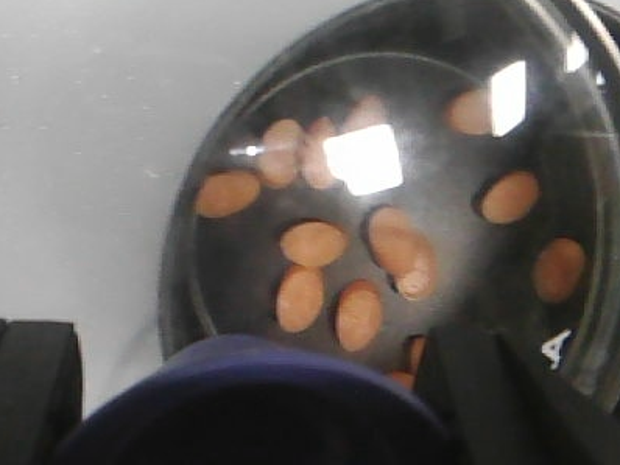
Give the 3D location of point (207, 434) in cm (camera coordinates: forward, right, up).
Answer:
(9.2, -1.2, -2.4)

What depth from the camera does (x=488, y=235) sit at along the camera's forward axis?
0.30 meters

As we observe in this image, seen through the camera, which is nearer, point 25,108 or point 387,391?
point 387,391

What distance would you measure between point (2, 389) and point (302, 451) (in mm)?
37

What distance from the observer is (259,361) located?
0.09 metres

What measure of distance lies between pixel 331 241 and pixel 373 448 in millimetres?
198

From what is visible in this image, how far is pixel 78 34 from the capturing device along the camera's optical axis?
0.27 m

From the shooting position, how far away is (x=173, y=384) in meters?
0.09

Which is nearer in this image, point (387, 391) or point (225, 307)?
point (387, 391)

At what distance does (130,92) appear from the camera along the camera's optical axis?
0.28 metres

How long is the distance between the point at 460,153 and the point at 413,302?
0.06m

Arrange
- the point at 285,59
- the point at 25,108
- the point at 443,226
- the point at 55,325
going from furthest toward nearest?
the point at 443,226
the point at 25,108
the point at 285,59
the point at 55,325

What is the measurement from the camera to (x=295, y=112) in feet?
0.92

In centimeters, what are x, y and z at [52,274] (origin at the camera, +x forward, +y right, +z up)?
(28.0, -9.6, -1.6)

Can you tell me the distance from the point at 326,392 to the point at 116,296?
207mm

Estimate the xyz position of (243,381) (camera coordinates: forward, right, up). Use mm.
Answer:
(90, -8, -18)

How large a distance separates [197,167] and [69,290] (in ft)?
0.31

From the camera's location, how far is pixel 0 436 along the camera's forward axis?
8.3 cm

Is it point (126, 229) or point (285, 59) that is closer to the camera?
point (285, 59)

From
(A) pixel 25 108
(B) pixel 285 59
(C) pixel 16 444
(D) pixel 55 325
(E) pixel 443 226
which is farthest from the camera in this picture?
(E) pixel 443 226

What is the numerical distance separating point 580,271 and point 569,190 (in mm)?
32

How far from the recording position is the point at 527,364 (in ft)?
0.33

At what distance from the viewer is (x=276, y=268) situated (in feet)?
0.95
